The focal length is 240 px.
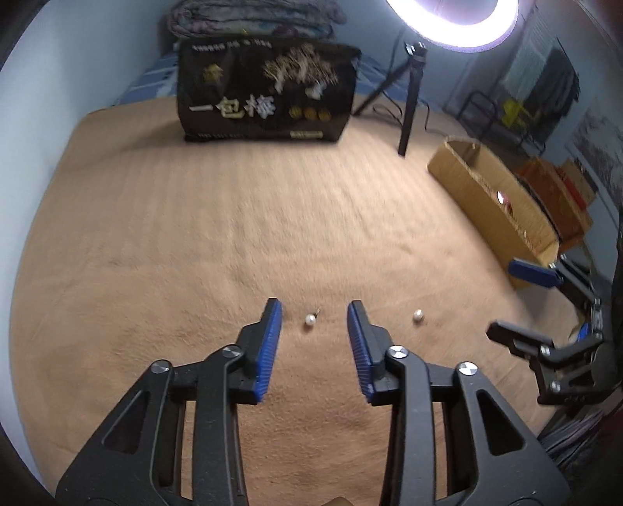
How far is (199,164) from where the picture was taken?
26.0 centimetres

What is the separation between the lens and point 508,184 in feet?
1.12

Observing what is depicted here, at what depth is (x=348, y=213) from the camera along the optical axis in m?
0.26

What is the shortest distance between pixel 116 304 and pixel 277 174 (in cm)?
22.4

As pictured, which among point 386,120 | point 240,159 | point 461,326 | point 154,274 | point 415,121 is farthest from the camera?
point 415,121

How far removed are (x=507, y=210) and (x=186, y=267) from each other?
0.44 m

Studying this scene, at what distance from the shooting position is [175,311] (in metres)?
0.17

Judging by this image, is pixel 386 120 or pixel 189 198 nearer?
pixel 189 198

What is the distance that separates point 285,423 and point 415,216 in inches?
10.56

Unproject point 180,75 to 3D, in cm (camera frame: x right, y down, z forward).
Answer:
(-16.3, -21.1, 20.6)

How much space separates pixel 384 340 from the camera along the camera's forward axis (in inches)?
3.39

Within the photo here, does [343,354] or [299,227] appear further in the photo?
[299,227]

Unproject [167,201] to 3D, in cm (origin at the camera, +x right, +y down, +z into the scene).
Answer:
(-15.6, -4.8, 22.2)

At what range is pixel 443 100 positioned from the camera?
1.66 meters

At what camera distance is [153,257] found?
0.19 metres

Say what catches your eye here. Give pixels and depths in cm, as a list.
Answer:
- black printed bag [265, 93]: 25.9 cm
- black tripod [409, 105]: 32.5 cm

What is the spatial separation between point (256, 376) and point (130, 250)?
0.20 m

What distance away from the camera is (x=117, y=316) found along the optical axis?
0.15 metres
